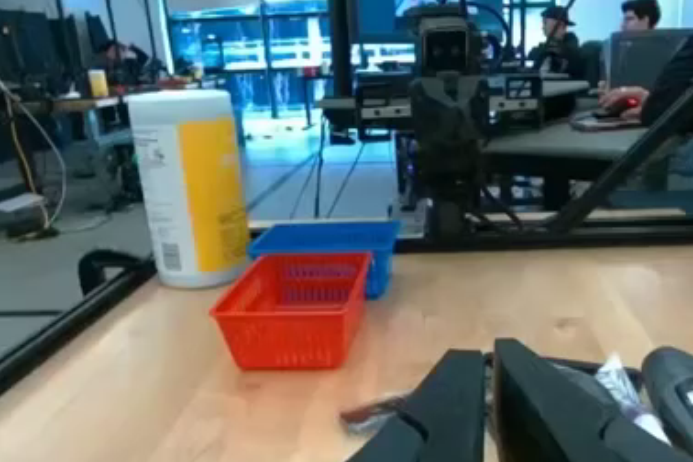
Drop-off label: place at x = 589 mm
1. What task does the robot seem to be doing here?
It seems to be picking up small wrapped items from the table, perhaps to sort them into containers.
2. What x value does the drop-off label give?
589 mm
3. How far is the thing seen at 189,180 from me, looking through this camera? Answer in a sentence.
Seen from the camera, the thing seen at 189,180 lies at a depth of 635 millimetres.
4. Tell me the width of the thing seen at 189,180 in the real world. Answer in a sentence.
The estimated width of the thing seen at 189,180 is 103 millimetres.
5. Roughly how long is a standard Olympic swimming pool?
An Olympic swimming pool is 50 metres long.
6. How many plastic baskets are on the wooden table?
Two baskets
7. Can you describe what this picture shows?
A dark gripper reaches over a light wooden table holding a red basket, a blue basket and a white and yellow canister, with a workspace and people in the background.
